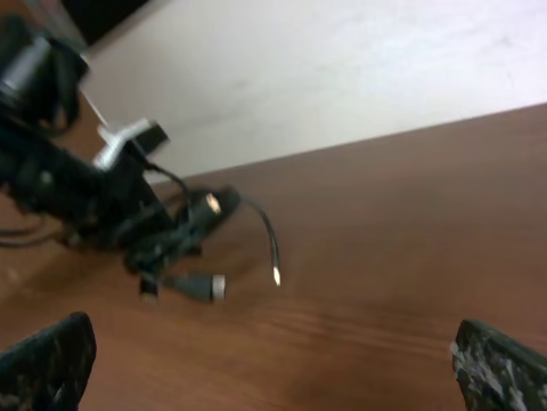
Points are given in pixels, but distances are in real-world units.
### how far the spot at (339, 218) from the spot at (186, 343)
0.240 m.

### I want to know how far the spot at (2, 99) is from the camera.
0.272 m.

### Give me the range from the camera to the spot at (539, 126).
0.457 m.

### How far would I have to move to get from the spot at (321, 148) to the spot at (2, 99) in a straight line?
0.548 m.

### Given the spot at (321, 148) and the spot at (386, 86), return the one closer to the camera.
The spot at (386, 86).

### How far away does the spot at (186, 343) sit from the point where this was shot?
0.413 m.

